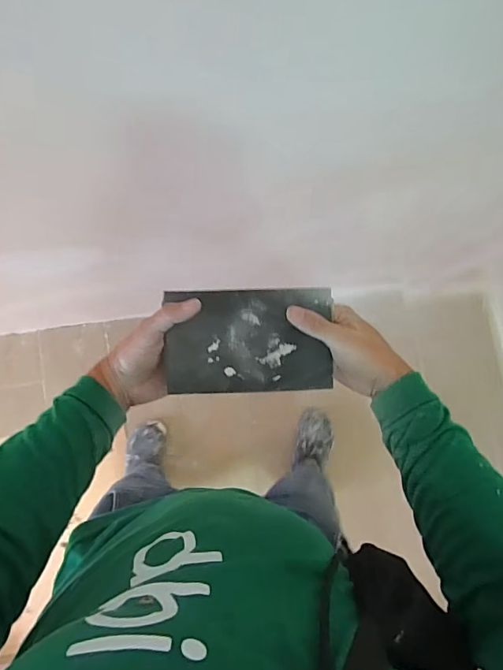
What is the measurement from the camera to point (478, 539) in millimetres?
396

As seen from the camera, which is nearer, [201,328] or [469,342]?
[201,328]

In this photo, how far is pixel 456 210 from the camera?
1358mm

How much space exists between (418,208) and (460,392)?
0.684 metres

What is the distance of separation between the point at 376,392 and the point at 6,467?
36.7 centimetres

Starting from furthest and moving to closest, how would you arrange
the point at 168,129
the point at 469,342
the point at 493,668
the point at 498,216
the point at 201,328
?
the point at 469,342
the point at 498,216
the point at 168,129
the point at 201,328
the point at 493,668

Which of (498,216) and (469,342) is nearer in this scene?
(498,216)

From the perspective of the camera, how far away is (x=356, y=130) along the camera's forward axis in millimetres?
1201

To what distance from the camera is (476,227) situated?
4.433 feet

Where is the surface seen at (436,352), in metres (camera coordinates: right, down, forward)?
(0.654, 0.063, 1.568)

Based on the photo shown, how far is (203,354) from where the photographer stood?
0.478 m

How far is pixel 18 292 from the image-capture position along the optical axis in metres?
1.262

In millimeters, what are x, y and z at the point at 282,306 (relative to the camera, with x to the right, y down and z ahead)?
(35, -32, 494)

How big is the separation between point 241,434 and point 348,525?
0.430m

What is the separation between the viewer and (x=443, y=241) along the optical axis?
1395 mm

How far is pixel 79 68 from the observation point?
37.19 inches

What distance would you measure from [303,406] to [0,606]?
1.229 meters

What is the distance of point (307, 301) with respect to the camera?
49.7cm

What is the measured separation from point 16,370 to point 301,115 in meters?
1.144

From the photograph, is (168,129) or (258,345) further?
(168,129)

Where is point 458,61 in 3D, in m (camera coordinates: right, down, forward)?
(0.560, -0.741, 1.199)

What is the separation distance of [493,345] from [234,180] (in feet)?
3.504

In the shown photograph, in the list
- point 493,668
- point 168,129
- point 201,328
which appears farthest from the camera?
point 168,129
